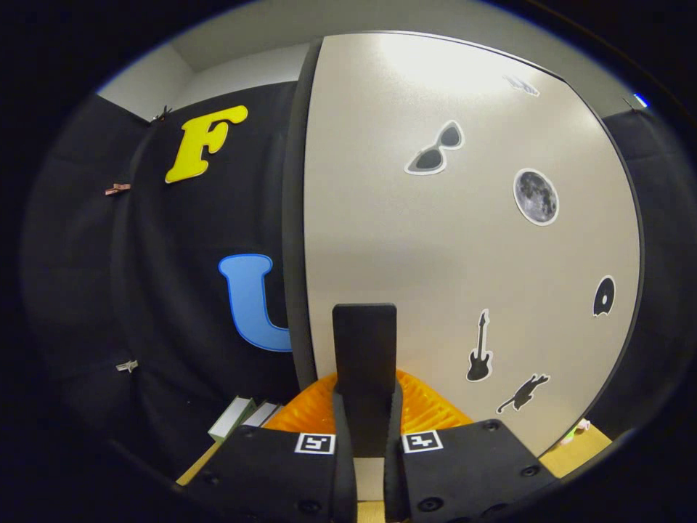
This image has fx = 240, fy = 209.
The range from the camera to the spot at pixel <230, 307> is 24.2 in.
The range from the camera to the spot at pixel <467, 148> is 5.0 in.
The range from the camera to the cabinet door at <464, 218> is 5.2 in.
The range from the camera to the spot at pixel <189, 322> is 24.0 in.
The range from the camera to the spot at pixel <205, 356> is 24.2 in.
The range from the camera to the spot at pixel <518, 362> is 5.2 in.
